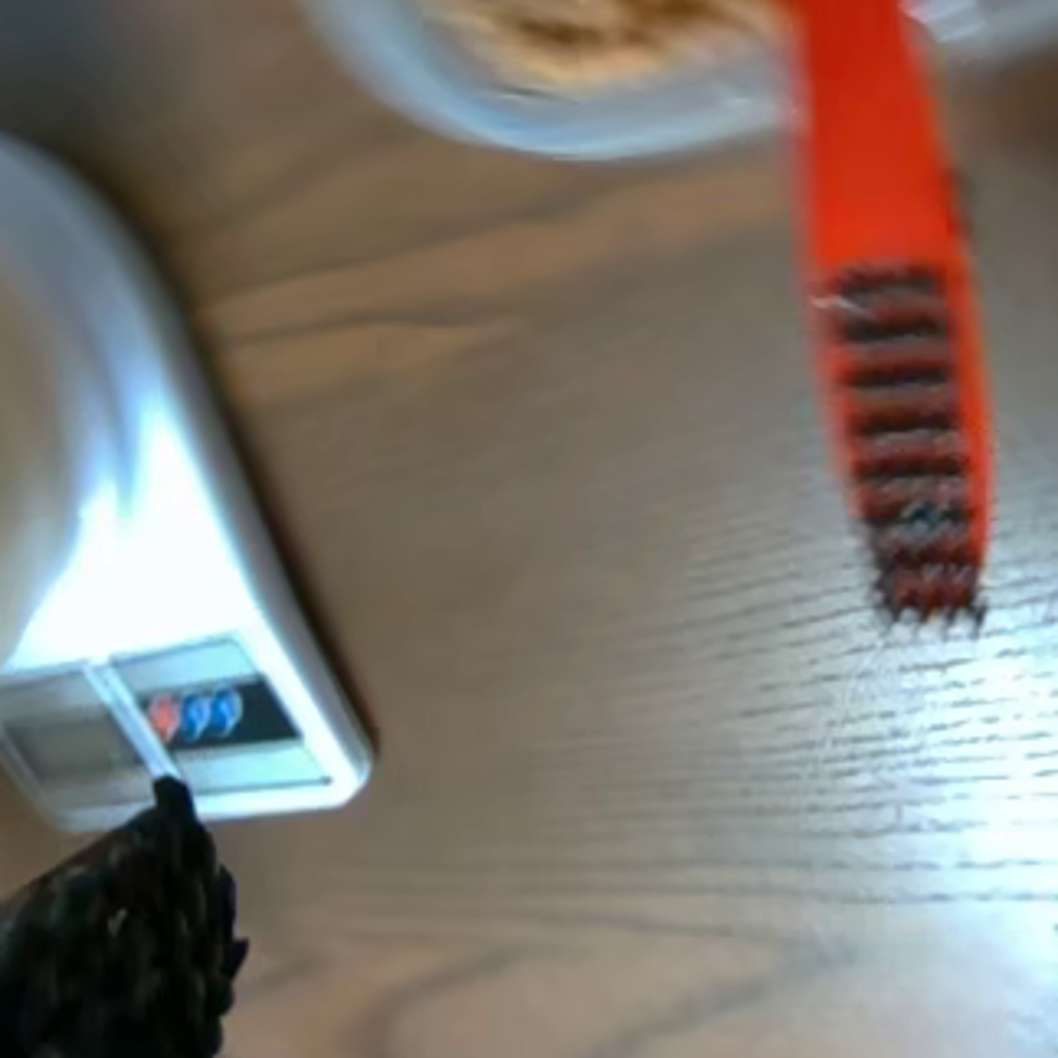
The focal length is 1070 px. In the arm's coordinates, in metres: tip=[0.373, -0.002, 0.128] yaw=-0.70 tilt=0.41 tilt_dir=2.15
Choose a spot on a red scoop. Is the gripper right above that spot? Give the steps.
Red scoop: at (876, 280)
Going straight down, the gripper lands at: (852, 583)
Gap right in the picture ≈ 0.002 m
Gap up in the picture ≈ 0.045 m
Picture right, in the arm's axes = (cos(yaw), sin(yaw)) = (cos(-0.70), sin(-0.70)) = (0.765, -0.644)
Picture up, in the arm's axes = (-sin(yaw), cos(yaw)) = (0.644, 0.765)
Move = gap right × picture right + gap up × picture up = 0.002 × (0.765, -0.644) + 0.045 × (0.644, 0.765) = (0.031, 0.033) m
New position = tip + move = (0.373, -0.002) + (0.031, 0.033) = (0.404, 0.031) m
Distance to move = √(0.031² + 0.033²) = 0.045 m
Lined up (within 0.02 m)? 0.045 ≥ 0.02, so no
